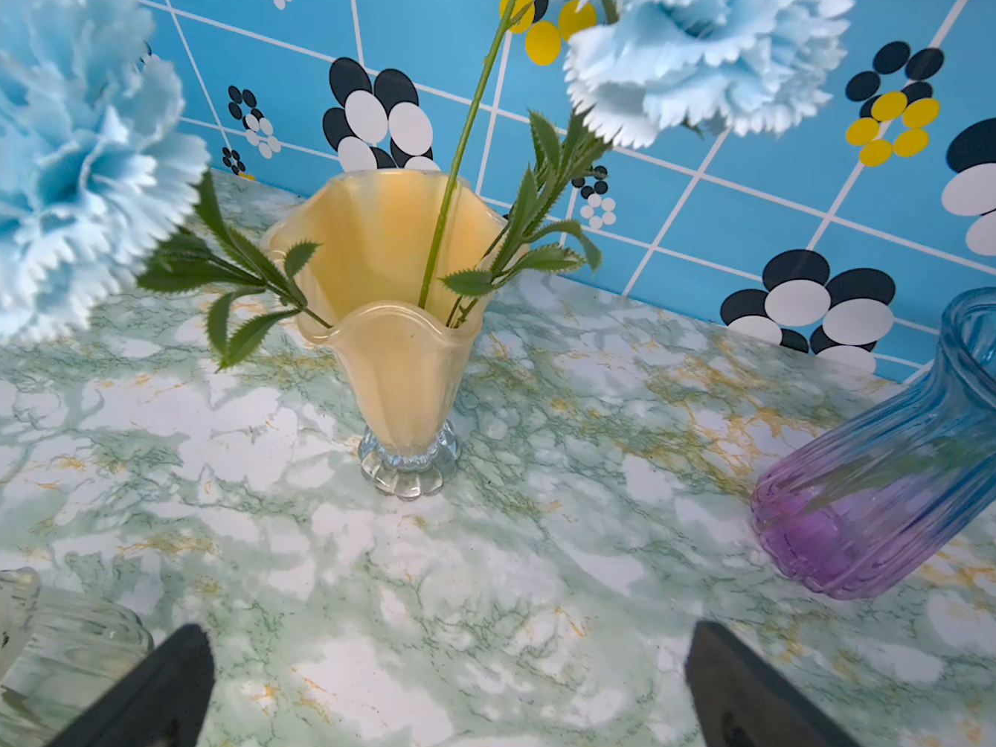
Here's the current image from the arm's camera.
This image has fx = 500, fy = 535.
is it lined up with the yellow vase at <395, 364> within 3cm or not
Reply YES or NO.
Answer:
NO
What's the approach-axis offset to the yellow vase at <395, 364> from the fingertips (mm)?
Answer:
191mm
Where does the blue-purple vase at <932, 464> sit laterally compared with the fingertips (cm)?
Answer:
Right 29.8cm
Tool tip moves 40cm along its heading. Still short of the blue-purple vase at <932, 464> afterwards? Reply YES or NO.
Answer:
NO
